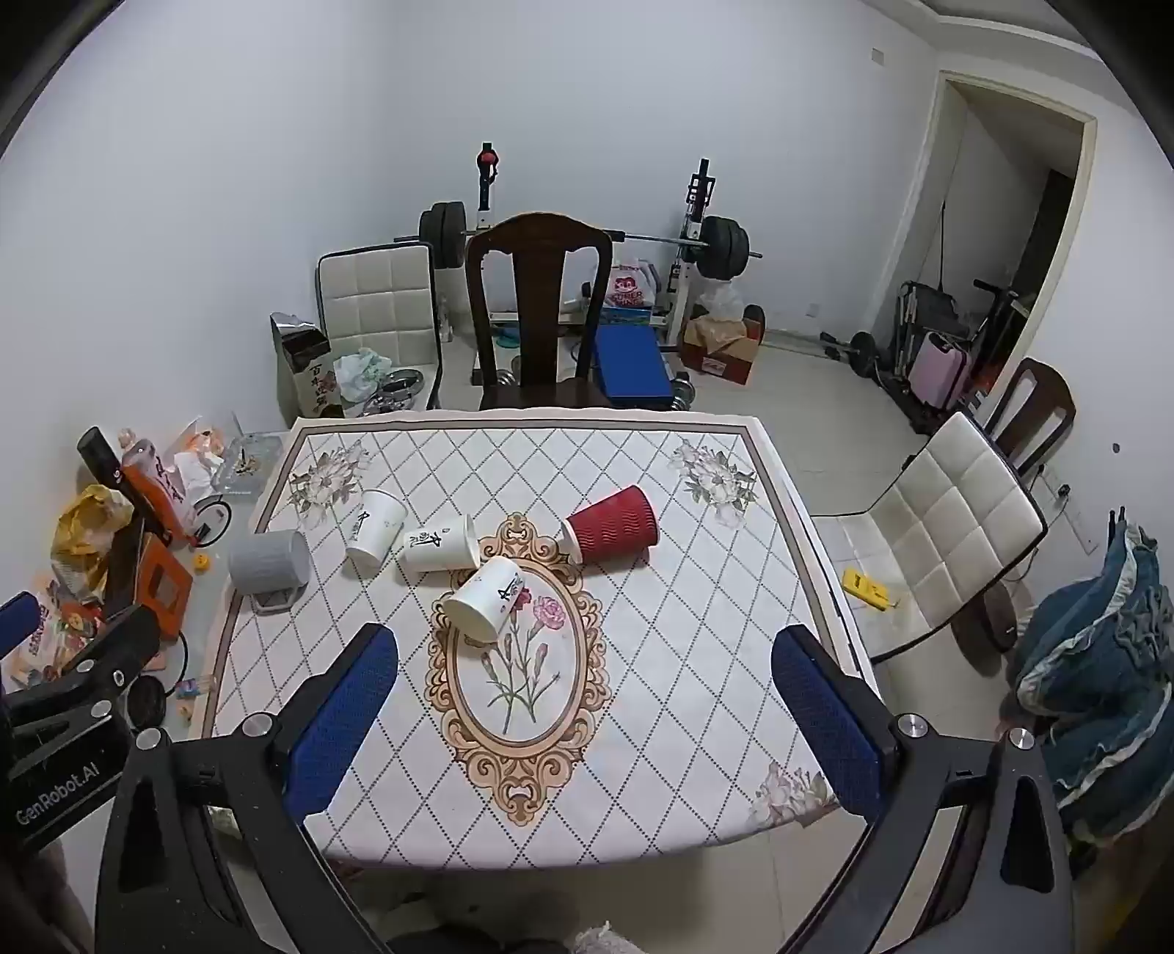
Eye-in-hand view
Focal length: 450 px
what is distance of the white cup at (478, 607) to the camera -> Approx. 47.0cm
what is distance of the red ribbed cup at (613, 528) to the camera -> Approx. 56.4cm
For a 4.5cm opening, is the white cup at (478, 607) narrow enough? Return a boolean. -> False
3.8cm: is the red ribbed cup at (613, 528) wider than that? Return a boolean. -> True
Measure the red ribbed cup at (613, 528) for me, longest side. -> Approx. 11.6cm
